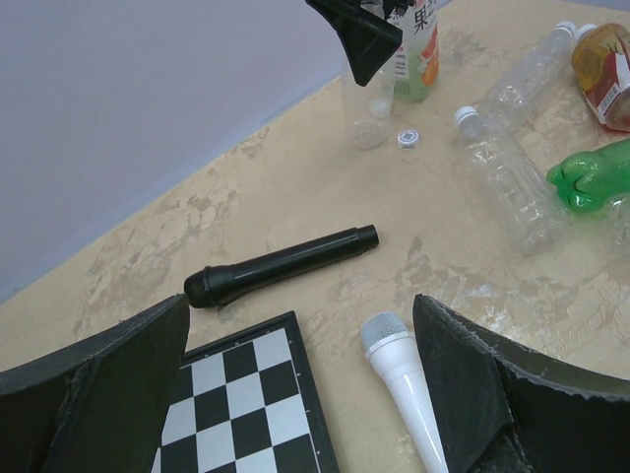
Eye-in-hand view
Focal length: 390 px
If the white microphone were moved to the opposite side of the gripper, would it then be to the left of the gripper from the camera's view? yes
If sunlight bounced off a mirror at the white microphone and landed on the bottle at (522, 199), which way in the frame would the reflected light travel, left or right? right
Reading the picture as a north-up map, is the bottle at (522, 199) further north than the white microphone? yes
Which half of the photo should I crop off to keep the bottle at (522, 199), left or right? left
Cropping slivers off the image's lower edge, which object is lost sooner, the bottle at (522, 199) or the white microphone? the white microphone
